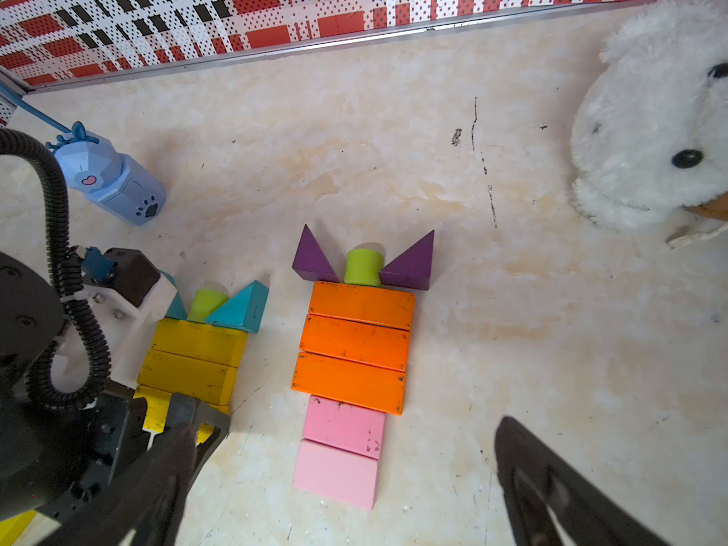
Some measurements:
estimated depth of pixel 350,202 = 0.31m
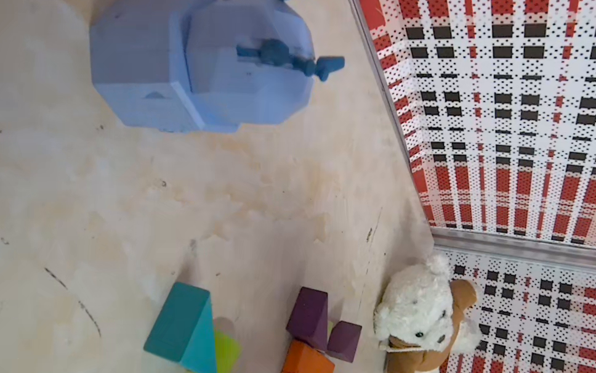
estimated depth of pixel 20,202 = 0.18m
